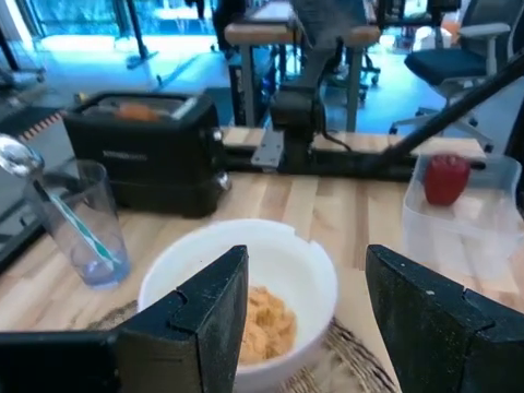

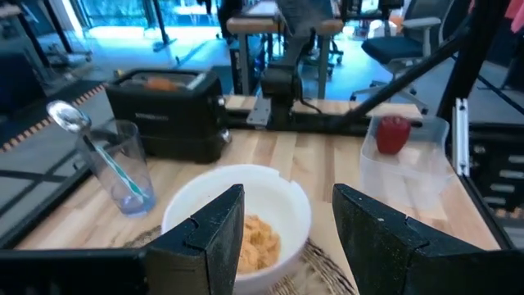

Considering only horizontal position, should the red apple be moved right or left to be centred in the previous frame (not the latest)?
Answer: left
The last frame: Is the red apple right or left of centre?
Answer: right
